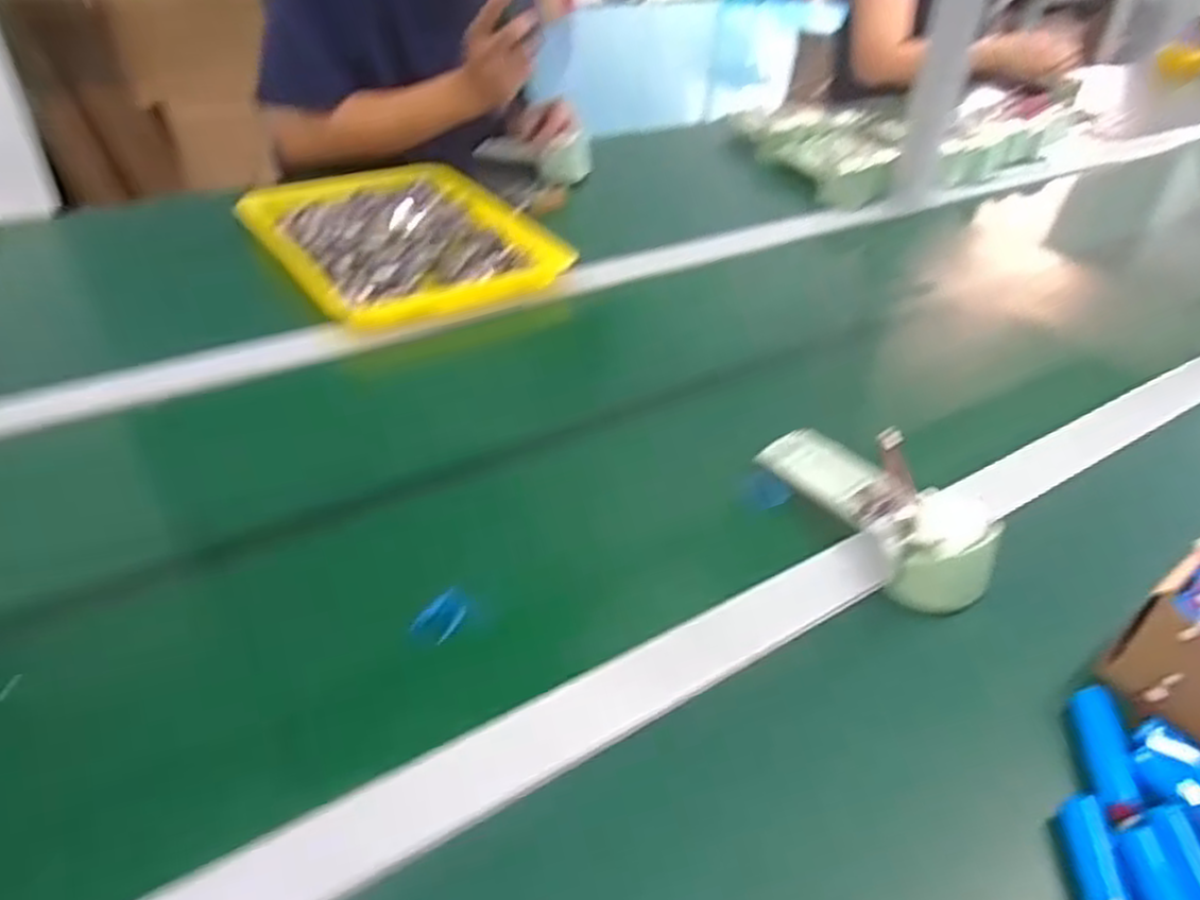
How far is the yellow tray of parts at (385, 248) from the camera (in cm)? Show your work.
Edge pixels: (235, 206), (577, 259)
Actual size ≈ 36.5 cm
Size in the image = √((577 − 235)² + (259 − 206)²) = 346 px
Focal length ≈ 810 px
Distance = focal length × actual size / size in the image = 810 × 36.5 / 346 = 85.4 cm
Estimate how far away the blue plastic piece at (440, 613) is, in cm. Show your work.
Edge pixels: (417, 637), (463, 592)
Actual size ≈ 3.7 cm
Size in the image = √((463 − 417)² + (637 − 592)²) = 64 px
Distance = focal length × actual size / size in the image = 810 × 3.7 / 64 = 46.8 cm
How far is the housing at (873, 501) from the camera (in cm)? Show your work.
Edge pixels: (801, 428), (976, 601)
Actual size ≈ 16.1 cm
Size in the image = √((976 − 801)² + (601 − 428)²) = 246 px
Distance = focal length × actual size / size in the image = 810 × 16.1 / 246 = 53.0 cm
